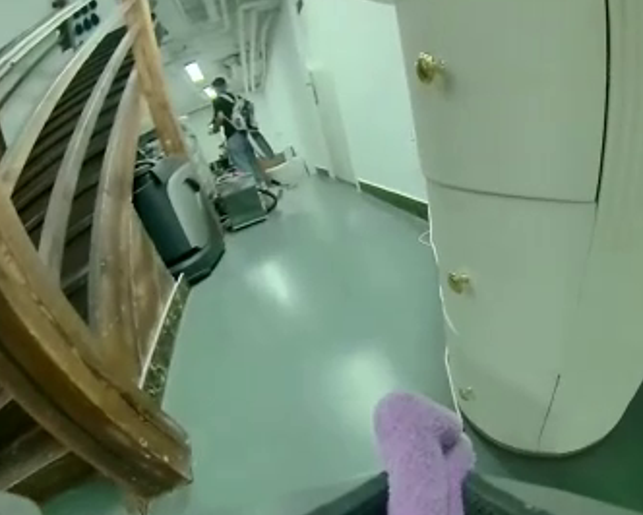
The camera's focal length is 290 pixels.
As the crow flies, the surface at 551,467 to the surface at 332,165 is 132 inches.
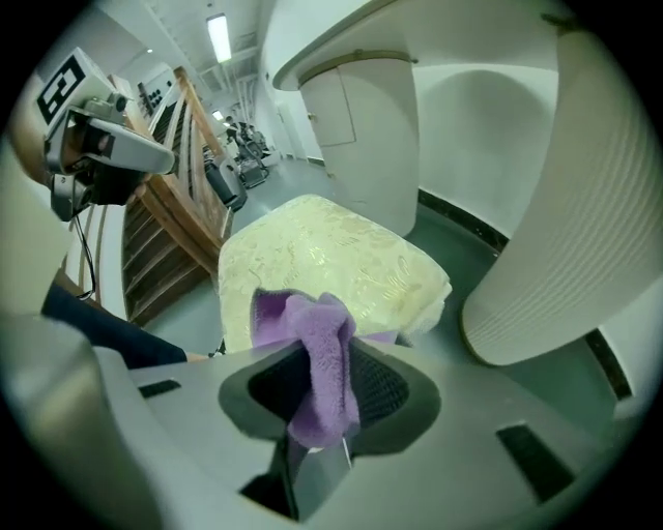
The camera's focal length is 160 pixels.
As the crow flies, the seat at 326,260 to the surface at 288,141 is 148 inches.
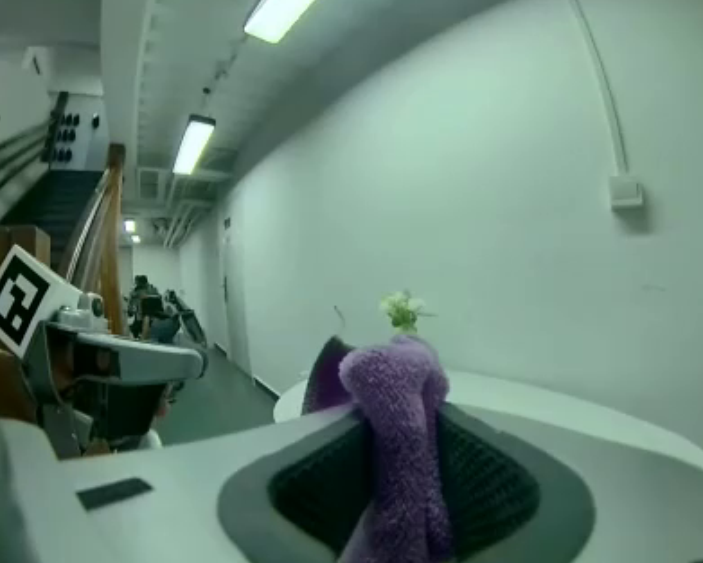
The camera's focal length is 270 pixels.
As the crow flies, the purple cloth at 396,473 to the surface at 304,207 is 72 inches.
